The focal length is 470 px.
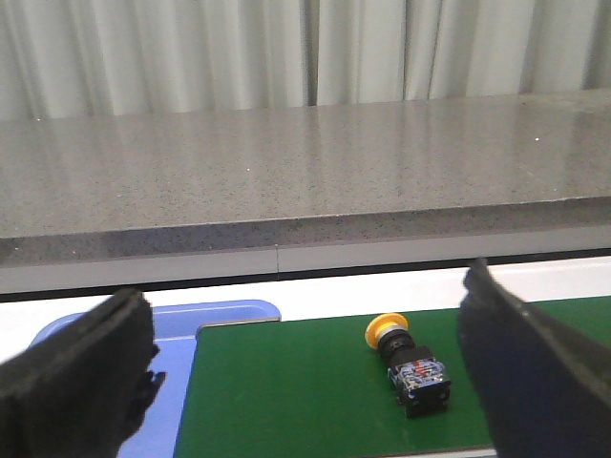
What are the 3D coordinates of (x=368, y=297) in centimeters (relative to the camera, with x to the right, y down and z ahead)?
(8.1, 11.5, 60.3)

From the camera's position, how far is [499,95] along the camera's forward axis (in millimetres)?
1235

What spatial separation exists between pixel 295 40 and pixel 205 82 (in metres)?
0.248

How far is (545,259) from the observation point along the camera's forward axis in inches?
26.29

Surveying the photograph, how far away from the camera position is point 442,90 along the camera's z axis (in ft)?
4.122

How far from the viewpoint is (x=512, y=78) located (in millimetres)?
1250

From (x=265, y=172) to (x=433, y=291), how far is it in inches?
12.74

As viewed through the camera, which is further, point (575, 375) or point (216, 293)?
point (216, 293)

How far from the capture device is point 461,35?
1.209 m

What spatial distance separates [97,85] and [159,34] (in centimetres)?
20.5

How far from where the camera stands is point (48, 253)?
0.593 metres

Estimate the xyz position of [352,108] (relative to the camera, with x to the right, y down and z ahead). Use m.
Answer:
(0.117, -0.250, 1.177)

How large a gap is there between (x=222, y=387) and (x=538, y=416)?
338 mm

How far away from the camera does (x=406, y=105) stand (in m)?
1.177

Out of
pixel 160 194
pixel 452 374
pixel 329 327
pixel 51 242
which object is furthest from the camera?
pixel 160 194

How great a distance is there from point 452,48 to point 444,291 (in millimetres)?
822

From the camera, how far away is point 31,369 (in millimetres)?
70

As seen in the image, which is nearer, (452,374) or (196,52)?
(452,374)

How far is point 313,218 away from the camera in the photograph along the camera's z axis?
1.987 ft

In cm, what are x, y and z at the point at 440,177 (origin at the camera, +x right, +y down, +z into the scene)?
(20.5, -4.6, 71.7)

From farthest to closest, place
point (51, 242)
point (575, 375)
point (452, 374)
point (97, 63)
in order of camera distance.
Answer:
point (97, 63)
point (51, 242)
point (452, 374)
point (575, 375)

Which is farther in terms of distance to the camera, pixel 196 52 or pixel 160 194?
pixel 196 52

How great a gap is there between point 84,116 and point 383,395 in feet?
3.561
